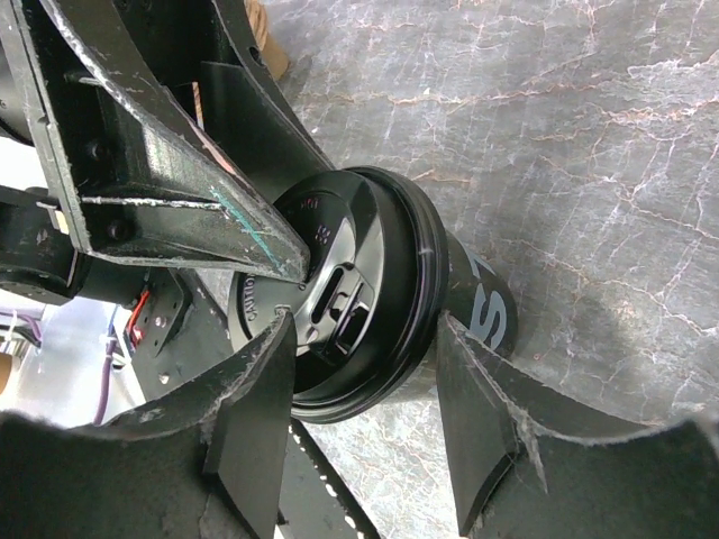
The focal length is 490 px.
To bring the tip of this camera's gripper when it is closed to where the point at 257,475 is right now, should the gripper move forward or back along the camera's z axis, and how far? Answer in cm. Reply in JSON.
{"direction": "back", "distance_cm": 5.9}

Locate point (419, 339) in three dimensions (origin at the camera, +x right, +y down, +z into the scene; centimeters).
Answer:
(1.8, 2.0, 14.1)

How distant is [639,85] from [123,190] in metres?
0.214

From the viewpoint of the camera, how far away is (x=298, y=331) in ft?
0.529

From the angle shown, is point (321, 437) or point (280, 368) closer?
point (280, 368)

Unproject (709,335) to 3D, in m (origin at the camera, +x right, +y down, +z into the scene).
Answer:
(0.123, 0.023, 0.166)

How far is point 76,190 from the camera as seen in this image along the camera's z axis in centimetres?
16.5

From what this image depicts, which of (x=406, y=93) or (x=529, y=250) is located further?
(x=406, y=93)

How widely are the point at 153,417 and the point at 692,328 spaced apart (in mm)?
179

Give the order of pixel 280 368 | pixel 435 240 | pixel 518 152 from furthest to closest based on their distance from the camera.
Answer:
pixel 518 152 > pixel 435 240 > pixel 280 368

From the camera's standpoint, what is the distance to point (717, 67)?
0.187 m

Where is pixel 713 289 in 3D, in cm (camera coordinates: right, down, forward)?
(12.7, 0.7, 16.9)

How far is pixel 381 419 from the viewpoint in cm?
25.7

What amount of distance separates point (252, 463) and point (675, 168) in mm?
191

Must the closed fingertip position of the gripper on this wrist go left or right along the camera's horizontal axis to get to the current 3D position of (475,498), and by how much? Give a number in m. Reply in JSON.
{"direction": "right", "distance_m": 0.019}

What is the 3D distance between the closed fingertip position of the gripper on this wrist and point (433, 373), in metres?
0.033

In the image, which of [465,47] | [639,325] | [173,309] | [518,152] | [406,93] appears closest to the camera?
[639,325]

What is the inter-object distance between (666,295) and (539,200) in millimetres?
71

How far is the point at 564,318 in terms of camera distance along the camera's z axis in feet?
0.667

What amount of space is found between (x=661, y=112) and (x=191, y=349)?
14.46 inches

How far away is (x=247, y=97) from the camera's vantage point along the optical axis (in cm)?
19.5

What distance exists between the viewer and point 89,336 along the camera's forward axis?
595 millimetres

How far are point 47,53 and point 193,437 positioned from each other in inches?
5.48

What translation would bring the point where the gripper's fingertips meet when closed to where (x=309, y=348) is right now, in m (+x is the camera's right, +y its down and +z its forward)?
(-0.018, 0.008, 0.004)

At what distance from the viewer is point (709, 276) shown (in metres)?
0.170

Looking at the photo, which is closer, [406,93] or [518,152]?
[518,152]

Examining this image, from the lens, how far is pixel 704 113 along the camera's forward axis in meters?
0.185
